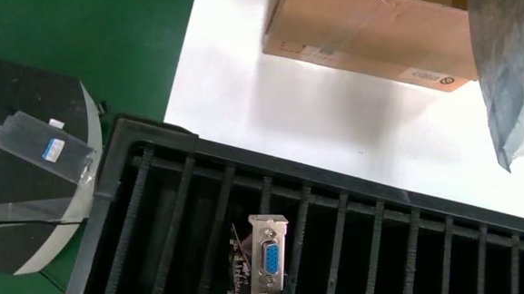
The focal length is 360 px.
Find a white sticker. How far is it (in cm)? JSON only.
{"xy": [55, 145], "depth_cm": 88.0}
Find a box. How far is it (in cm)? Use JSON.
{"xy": [378, 11], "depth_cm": 39.5}
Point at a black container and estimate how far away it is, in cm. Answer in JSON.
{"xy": [424, 276], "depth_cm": 37.5}
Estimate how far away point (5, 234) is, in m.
0.82
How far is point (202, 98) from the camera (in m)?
0.49
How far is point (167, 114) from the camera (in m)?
0.48
